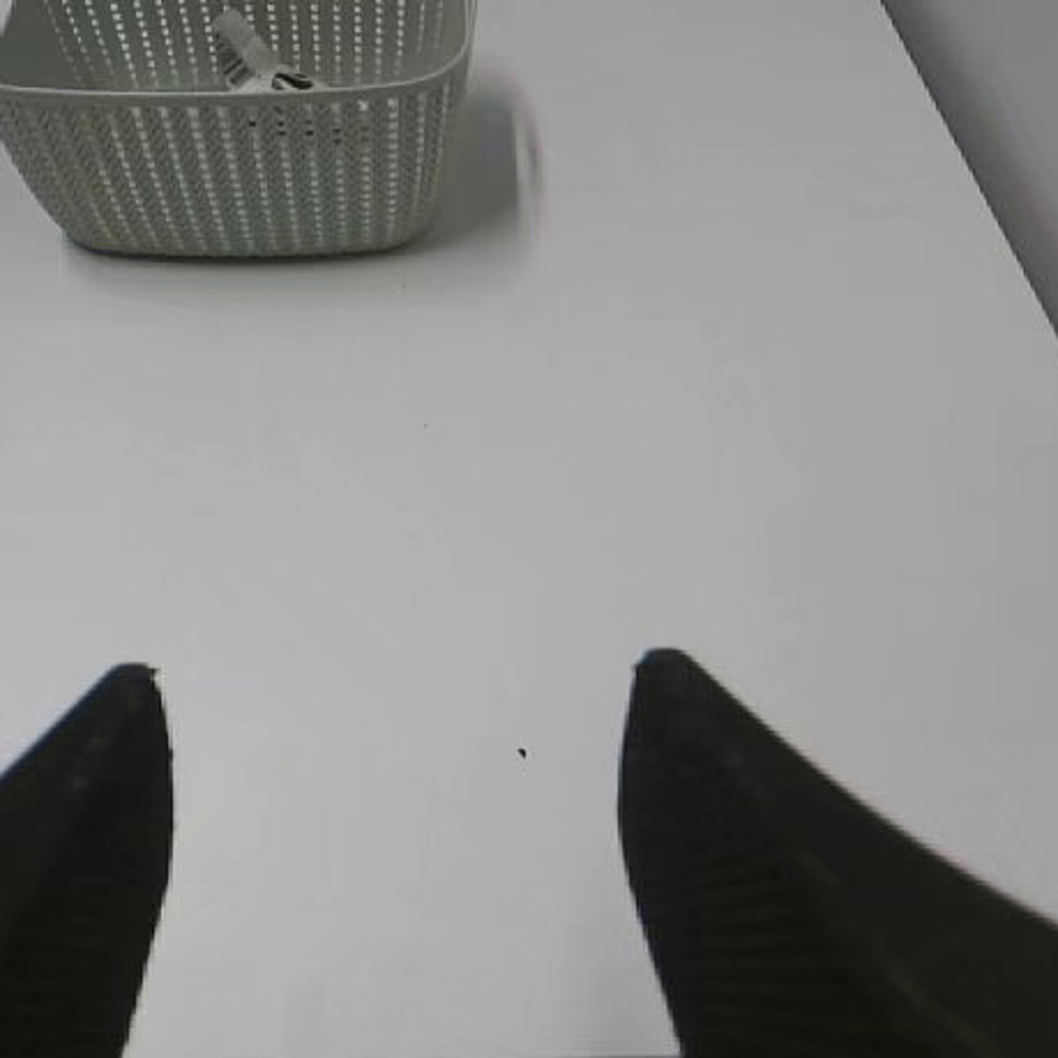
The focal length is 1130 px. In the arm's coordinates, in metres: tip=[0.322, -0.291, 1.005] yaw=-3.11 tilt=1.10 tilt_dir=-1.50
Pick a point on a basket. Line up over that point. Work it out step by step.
Basket: pixel (222, 174)
Going straight down, the gripper lands: below the image
Offset right in the image ~ -0.076 m
Offset up in the image ~ 0.338 m
Image right, in the arm's axes = (cos(yaw), sin(yaw)) = (cos(-3.11), sin(-3.11)) = (-1.000, -0.032)
Image up, in the arm's axes = (-sin(yaw), cos(yaw)) = (0.032, -1.000)
Move = offset right * image right + offset up * image up = -0.076 * (-1.000, -0.032) + 0.338 * (0.032, -1.000) = (0.087, -0.336) m
Target = tip + move = (0.322, -0.291) + (0.087, -0.336) = (0.409, -0.627) m
Length of the move = sqrt(0.087**2 + (-0.336)**2) = 0.347 m
Lined up before moving (within 0.02 m)? 0.347 >= 0.02, so no
